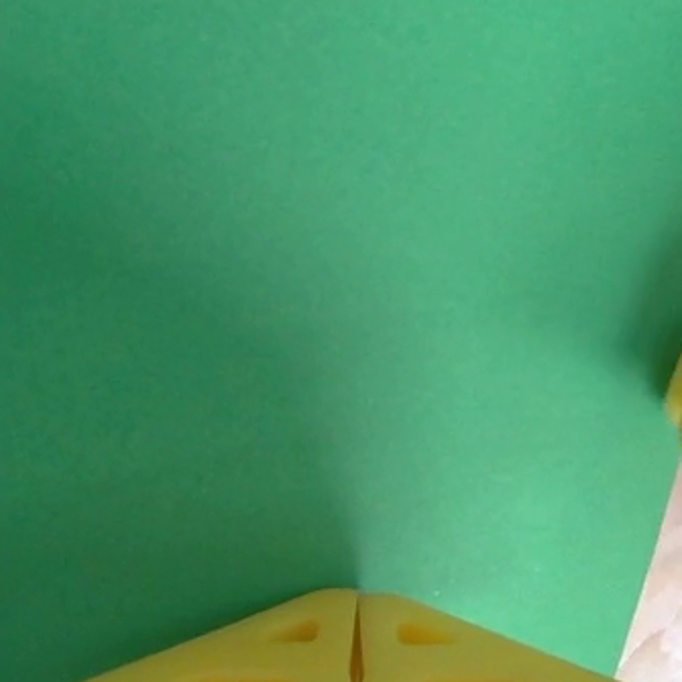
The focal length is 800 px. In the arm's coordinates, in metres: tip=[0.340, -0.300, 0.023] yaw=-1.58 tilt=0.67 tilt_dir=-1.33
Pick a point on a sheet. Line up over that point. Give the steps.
Sheet: pixel (369, 208)
Where the gripper would land: (348, 617)
Error right in the picture ≈ 0.003 m
Error up in the picture ≈ 0.048 m
Picture right, in the arm's axes = (cos(yaw), sin(yaw)) = (cos(-1.58), sin(-1.58)) = (-0.009, -1.000)
Picture up, in the arm's axes = (-sin(yaw), cos(yaw)) = (1.000, -0.009)
Move = error right × picture right + error up × picture up = 0.003 × (-0.009, -1.000) + 0.048 × (1.000, -0.009) = (0.048, -0.003) m
Target = tip + move = (0.340, -0.300) + (0.048, -0.003) = (0.388, -0.303) m
Length of the move = √(0.048² + (-0.003)²) = 0.048 m
Lined up already (within 0.02 m)? 0.048 ≥ 0.02, so no
